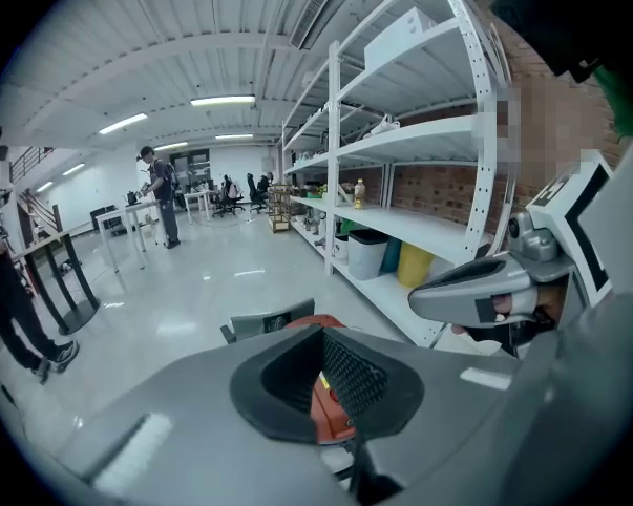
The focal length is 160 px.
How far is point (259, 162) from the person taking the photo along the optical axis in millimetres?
5641

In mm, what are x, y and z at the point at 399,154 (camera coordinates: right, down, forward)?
(536, -634, 855)

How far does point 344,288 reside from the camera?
4.073 feet

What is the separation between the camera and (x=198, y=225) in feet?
10.683

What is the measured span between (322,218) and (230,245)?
1.395 meters

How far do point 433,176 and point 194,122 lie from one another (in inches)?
227.32

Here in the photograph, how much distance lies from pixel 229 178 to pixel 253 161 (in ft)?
7.457

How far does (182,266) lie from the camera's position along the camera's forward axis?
150.6 centimetres

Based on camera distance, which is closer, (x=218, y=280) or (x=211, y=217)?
(x=218, y=280)

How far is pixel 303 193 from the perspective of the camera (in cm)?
204.9

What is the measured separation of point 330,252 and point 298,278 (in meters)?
0.356

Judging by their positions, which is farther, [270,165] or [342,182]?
[270,165]

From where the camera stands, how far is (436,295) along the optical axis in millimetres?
103

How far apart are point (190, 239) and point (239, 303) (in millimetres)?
2145

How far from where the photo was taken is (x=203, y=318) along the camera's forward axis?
88.8cm

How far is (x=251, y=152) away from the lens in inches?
213.72

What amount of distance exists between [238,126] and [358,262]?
6075 mm

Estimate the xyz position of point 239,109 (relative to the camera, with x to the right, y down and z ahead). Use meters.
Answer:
(-2.003, -3.721, 3.017)

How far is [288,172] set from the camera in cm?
237.2

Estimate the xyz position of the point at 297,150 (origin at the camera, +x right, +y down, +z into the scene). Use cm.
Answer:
(-39.6, -213.3, 294.2)

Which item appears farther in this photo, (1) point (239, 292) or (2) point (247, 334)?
(1) point (239, 292)

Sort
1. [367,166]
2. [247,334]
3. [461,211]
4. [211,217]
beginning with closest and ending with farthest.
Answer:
[247,334] < [461,211] < [367,166] < [211,217]

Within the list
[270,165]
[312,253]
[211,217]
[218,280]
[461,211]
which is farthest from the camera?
[270,165]
